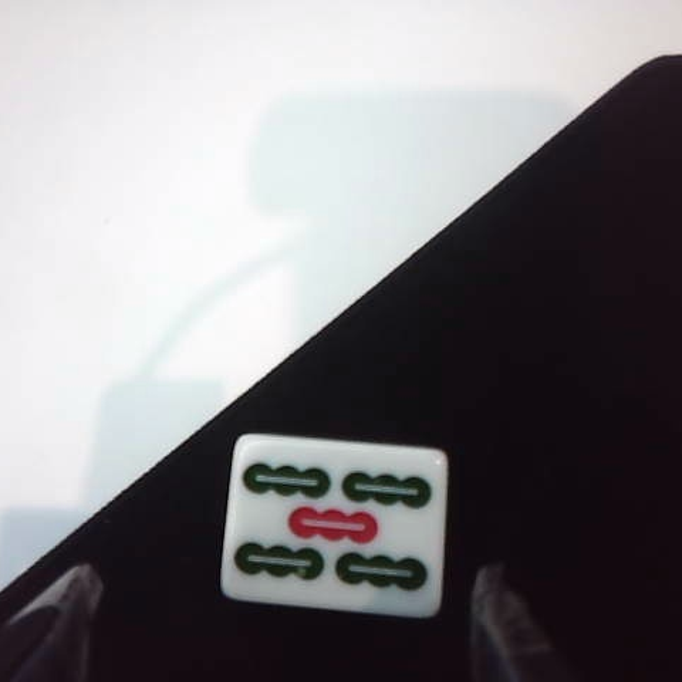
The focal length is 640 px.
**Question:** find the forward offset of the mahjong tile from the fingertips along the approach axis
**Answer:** around 3.0 centimeters

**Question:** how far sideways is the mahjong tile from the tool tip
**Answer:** right 0.8 centimeters

